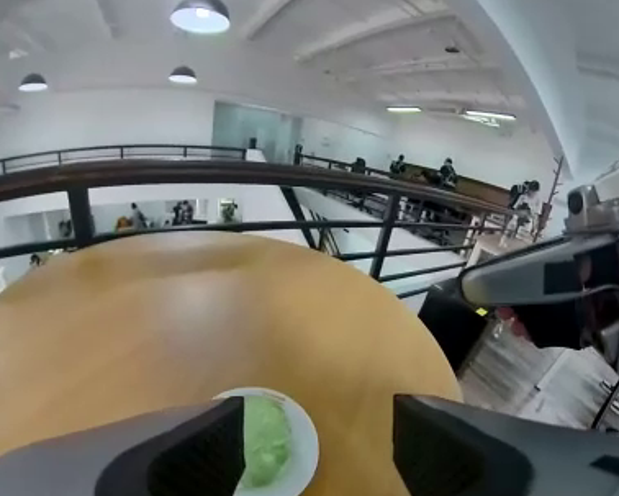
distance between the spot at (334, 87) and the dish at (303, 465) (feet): 26
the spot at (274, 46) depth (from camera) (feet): 17
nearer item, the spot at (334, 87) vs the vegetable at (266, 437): vegetable at (266, 437)
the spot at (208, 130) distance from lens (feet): 19
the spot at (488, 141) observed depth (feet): 17
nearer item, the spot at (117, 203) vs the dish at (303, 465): dish at (303, 465)
